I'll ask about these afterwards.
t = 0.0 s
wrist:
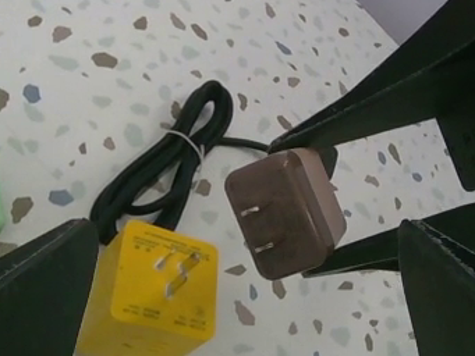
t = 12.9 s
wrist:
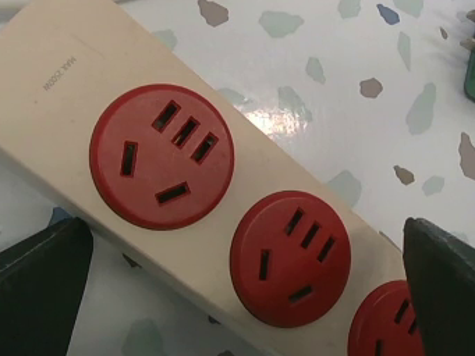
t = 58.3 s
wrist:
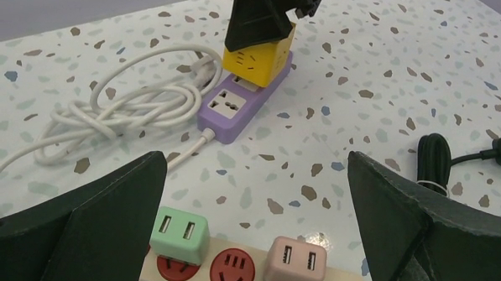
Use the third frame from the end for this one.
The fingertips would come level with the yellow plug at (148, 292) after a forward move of 2.0 inches.
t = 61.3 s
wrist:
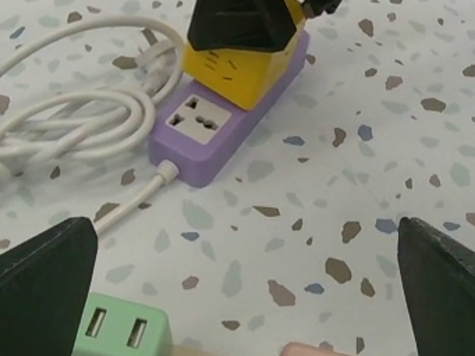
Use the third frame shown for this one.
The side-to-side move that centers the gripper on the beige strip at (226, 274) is 1.2 inches to the left.
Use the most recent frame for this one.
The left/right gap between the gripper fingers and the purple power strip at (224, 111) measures 1.0 inches to the left.
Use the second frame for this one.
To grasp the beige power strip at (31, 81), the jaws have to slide left.
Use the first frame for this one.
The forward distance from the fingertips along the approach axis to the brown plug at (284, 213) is 1.0 inches.
